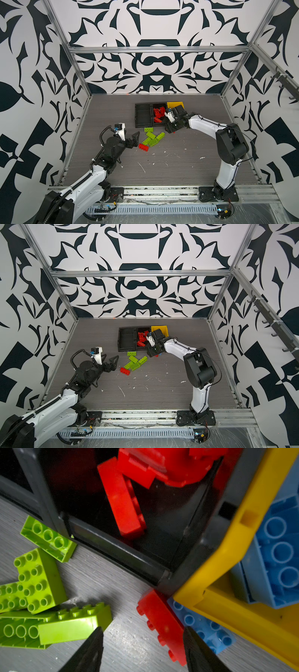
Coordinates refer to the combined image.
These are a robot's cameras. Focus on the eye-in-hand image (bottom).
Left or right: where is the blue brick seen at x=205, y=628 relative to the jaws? right
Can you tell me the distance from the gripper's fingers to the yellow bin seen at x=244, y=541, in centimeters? around 8.4 cm
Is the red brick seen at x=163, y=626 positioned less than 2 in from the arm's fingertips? yep
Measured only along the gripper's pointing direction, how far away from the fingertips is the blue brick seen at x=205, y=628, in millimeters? around 15 mm
